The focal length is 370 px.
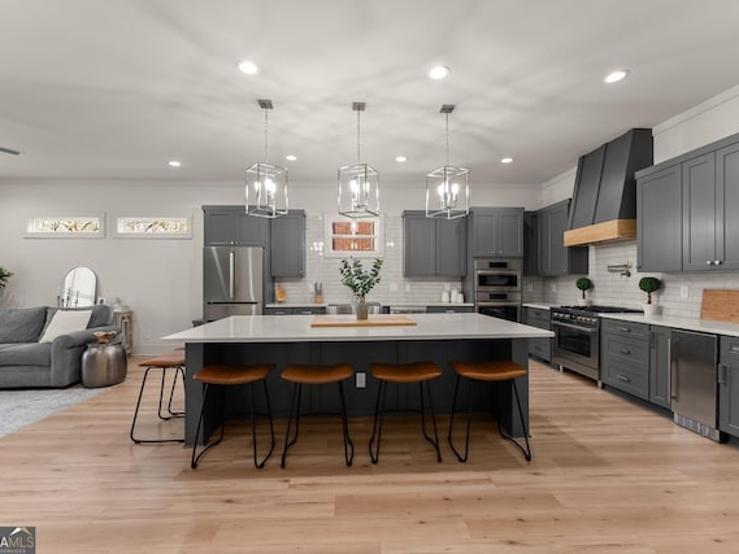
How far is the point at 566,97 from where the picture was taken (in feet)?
11.5

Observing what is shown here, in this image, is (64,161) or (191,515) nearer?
(191,515)

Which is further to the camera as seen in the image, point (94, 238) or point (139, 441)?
point (94, 238)

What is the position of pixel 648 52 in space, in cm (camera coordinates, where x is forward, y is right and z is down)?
(280, 209, -168)

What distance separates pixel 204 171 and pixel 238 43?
11.7 feet

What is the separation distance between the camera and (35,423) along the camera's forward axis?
3.36m

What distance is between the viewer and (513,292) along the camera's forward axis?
603 centimetres

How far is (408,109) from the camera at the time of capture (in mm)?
3727

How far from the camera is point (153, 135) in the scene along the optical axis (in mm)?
4387

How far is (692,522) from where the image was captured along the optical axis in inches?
78.2

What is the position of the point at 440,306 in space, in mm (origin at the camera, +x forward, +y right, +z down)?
(6037, 1153, 483)

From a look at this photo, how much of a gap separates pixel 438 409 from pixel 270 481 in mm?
1588

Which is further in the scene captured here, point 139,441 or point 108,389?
point 108,389

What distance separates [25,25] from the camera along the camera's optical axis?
2.48m

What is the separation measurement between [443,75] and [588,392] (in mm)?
3691

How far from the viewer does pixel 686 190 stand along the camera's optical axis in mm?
3501

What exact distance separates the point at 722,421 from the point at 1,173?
947 cm

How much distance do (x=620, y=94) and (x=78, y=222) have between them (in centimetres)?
787

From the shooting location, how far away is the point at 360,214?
3.29 m

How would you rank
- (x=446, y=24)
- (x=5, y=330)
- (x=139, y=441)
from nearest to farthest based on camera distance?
(x=446, y=24)
(x=139, y=441)
(x=5, y=330)

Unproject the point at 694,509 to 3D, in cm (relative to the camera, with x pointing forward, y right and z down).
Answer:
(210, 182, 130)

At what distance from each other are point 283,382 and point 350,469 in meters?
1.06

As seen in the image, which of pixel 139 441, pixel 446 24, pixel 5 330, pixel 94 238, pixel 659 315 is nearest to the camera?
pixel 446 24
